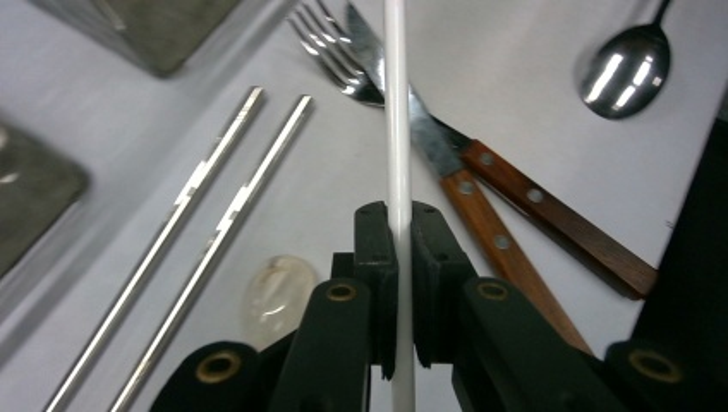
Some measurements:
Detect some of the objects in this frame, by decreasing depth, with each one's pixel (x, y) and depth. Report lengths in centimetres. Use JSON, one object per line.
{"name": "metal spoon", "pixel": [629, 71], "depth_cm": 18.3}
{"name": "metal chopstick", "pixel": [206, 170], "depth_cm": 17.4}
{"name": "metal chopstick", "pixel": [241, 203], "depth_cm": 17.0}
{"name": "clear oval object", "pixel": [275, 301], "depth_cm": 15.8}

